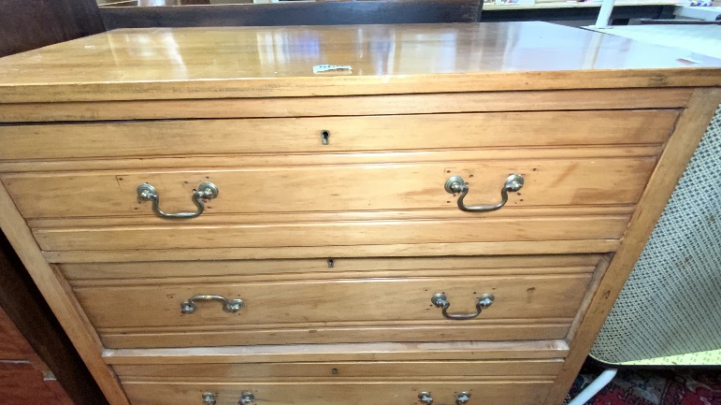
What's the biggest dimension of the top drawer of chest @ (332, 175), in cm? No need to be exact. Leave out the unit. 80
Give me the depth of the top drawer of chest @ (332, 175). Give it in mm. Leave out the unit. 577
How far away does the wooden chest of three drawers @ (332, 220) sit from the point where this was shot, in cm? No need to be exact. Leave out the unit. 61
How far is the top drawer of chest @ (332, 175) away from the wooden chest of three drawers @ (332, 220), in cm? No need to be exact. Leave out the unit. 6
